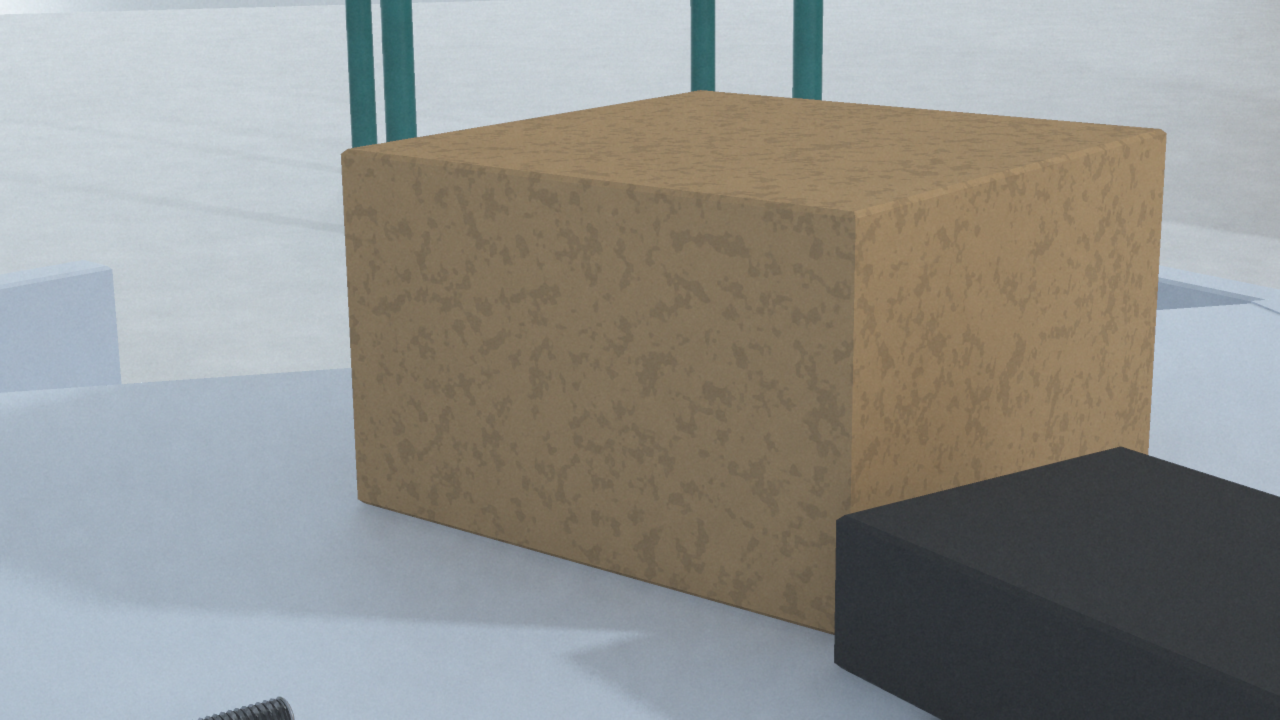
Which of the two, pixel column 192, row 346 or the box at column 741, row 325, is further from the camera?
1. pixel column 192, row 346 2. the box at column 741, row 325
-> 1
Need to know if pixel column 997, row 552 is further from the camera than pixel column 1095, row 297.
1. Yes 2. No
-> 2
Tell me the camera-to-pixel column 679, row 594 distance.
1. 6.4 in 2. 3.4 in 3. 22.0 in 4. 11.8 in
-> 4
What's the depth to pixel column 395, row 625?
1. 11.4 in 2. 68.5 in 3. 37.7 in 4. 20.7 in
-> 1
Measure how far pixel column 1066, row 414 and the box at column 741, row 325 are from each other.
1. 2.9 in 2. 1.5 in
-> 1
